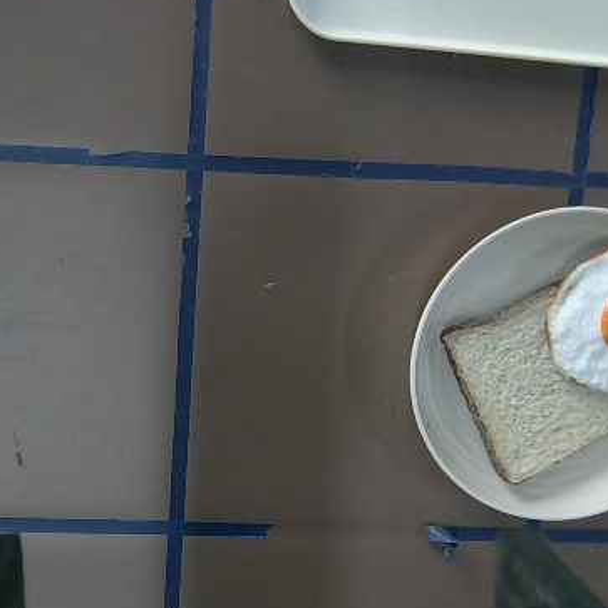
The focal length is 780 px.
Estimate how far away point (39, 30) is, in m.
0.448
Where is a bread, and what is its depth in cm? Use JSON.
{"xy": [535, 417], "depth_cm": 48.6}
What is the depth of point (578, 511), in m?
0.486
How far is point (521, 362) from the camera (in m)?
0.480
